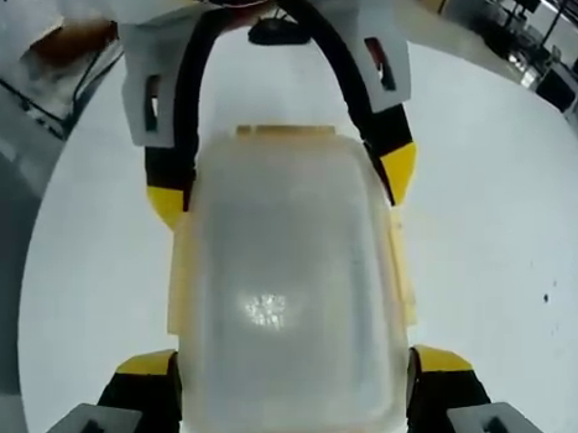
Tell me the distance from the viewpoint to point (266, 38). 33.4 cm
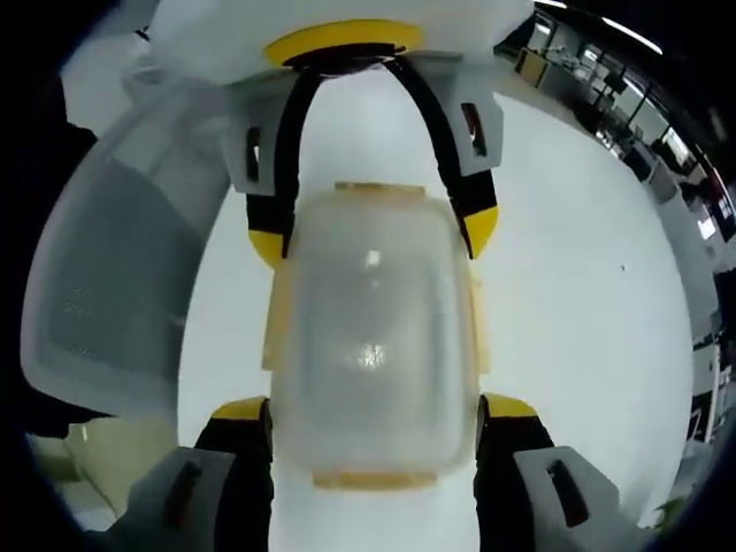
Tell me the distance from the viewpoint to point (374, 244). 19.0 cm
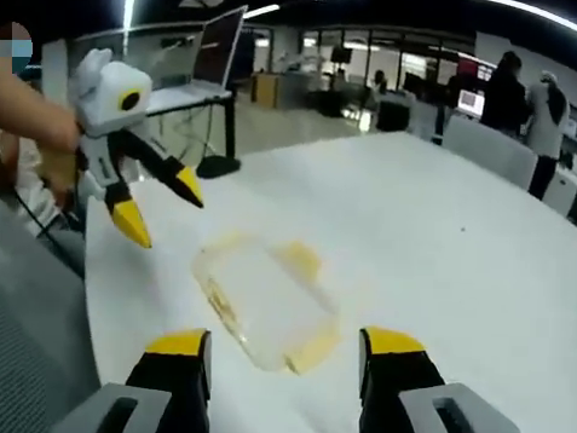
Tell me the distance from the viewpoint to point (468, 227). 42.6 cm
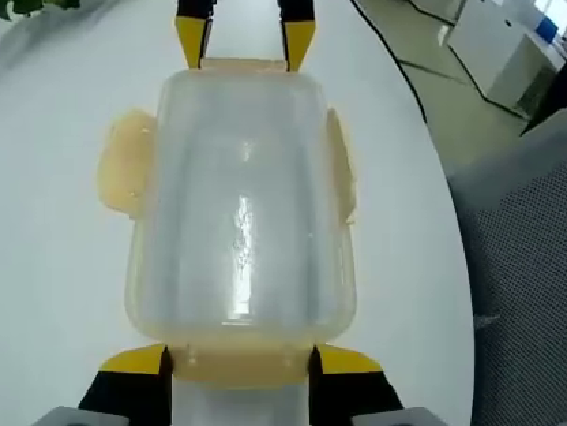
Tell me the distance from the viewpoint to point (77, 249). 18.6 cm
